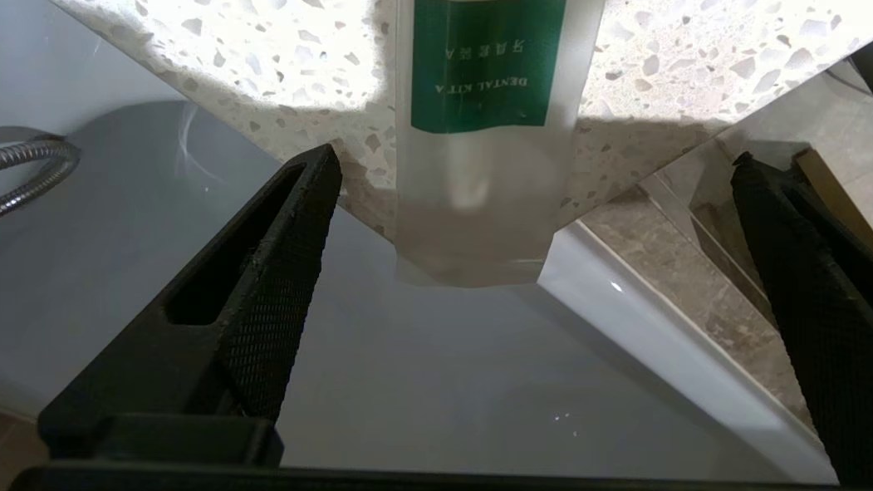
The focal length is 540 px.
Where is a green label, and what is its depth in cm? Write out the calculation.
Pixel: (483, 41)
Edges: (412, 63), (554, 65)
Span in pixels = sqrt((554 - 412)^2 + (65 - 63)^2) = 142 px
Actual span ≈ 2.8 cm
Depth = focal length * actual span / span in pixels = 540 * 2.8 / 142 = 10.6 cm
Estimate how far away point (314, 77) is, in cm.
11.5
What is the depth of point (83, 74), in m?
0.37
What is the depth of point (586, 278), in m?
0.50
